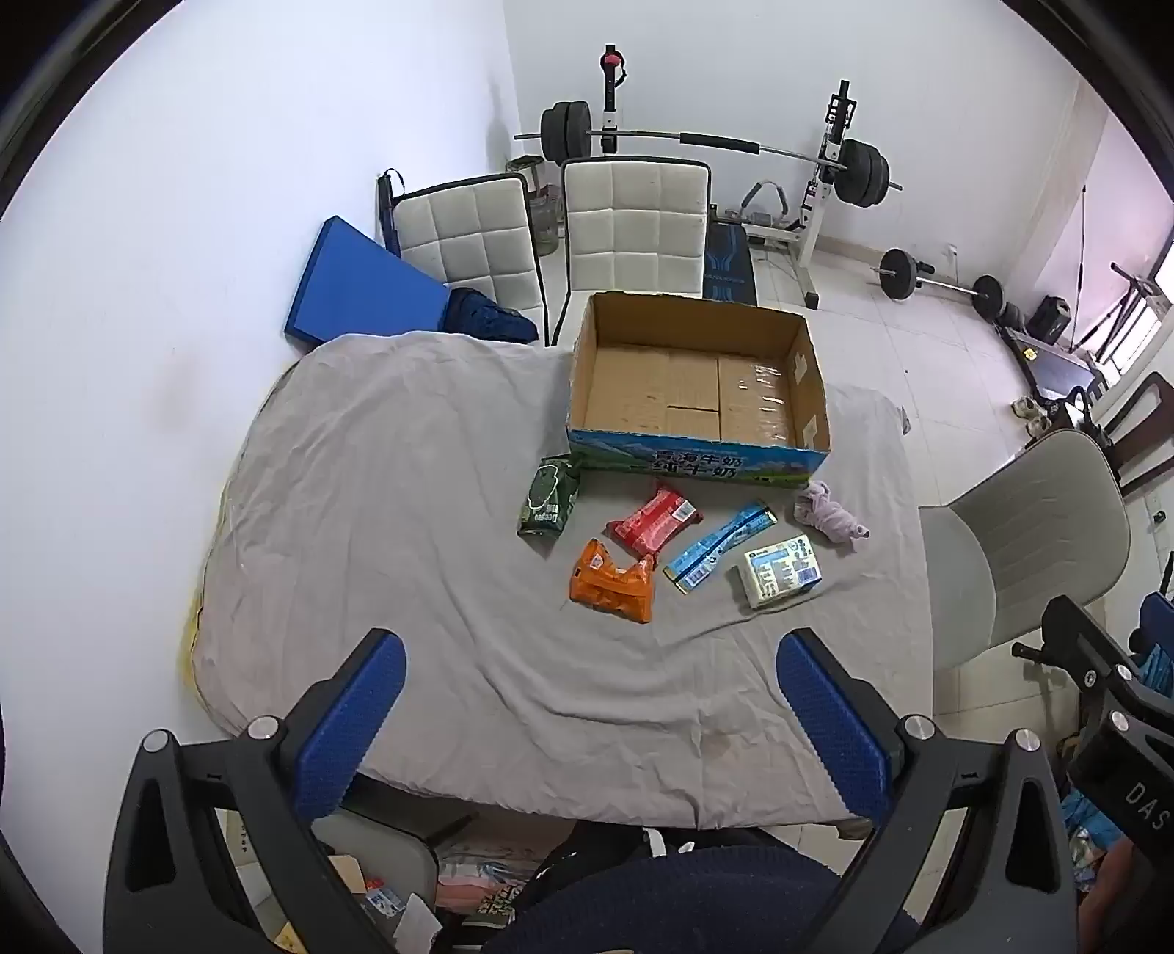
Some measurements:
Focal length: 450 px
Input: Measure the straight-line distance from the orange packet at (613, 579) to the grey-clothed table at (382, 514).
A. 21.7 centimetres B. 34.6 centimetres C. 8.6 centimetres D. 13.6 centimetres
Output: B.
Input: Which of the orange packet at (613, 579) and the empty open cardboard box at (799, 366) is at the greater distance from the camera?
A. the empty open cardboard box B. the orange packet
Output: A.
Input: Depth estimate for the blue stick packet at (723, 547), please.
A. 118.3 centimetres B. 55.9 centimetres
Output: B.
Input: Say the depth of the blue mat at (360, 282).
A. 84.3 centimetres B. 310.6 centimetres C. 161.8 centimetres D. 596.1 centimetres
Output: A.
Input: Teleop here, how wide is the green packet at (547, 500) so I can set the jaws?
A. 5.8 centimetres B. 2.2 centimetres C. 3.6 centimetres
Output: A.
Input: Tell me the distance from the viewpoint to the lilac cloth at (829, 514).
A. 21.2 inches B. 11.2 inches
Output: A.
